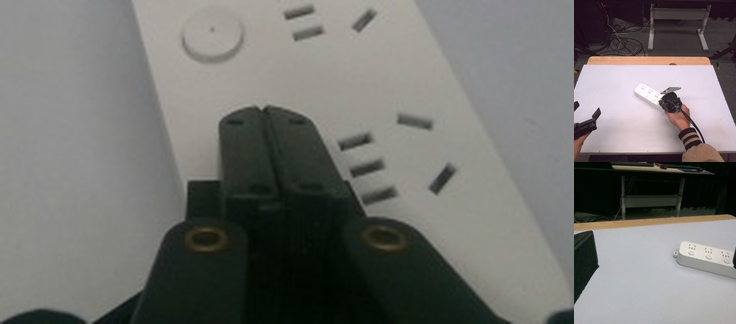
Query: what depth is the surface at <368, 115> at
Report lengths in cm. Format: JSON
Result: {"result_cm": 10.2}
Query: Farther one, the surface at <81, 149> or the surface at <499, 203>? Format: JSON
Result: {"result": "surface at <81, 149>"}
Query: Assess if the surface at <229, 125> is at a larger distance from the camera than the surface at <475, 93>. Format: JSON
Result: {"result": false}
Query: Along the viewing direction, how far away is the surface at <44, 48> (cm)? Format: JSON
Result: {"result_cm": 15.5}
